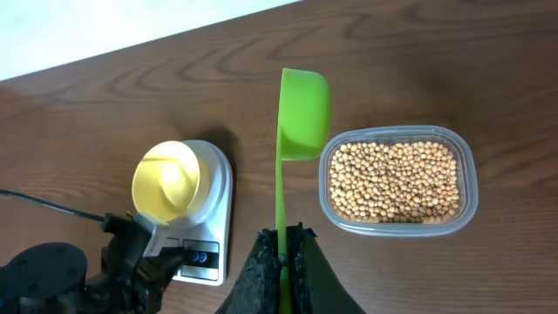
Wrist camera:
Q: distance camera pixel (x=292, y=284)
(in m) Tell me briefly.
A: Maybe 0.068 m.
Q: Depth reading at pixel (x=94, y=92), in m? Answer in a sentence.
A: That's 0.657 m.
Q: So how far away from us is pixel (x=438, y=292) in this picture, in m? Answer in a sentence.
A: Its depth is about 0.325 m.
